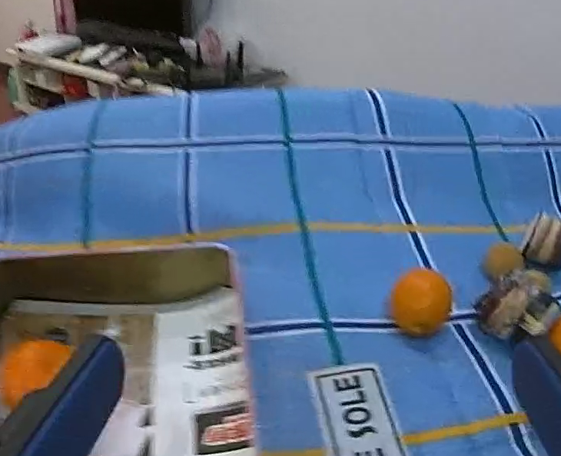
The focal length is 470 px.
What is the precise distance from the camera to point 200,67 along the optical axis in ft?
5.034

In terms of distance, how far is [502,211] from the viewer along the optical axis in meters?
0.348

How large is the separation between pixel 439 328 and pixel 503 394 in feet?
0.178

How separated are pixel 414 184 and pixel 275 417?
8.31 inches

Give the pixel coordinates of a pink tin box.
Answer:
(246, 418)

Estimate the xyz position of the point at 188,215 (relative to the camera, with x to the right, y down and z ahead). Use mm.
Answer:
(-63, -8, 319)

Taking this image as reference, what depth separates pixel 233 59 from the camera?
1.539 m

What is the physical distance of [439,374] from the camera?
0.765 feet

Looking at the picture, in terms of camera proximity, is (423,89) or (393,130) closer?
(393,130)

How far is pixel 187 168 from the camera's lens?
1.109 ft

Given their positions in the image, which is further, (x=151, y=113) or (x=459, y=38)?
(x=459, y=38)

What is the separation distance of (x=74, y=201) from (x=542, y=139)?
394 millimetres

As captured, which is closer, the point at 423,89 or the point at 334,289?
the point at 334,289

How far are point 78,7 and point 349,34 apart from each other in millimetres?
1326

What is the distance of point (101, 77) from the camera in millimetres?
1611

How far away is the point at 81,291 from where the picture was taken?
260 mm

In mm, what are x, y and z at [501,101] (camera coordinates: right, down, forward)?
(633, -363, 1211)

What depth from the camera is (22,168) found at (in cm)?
33.6
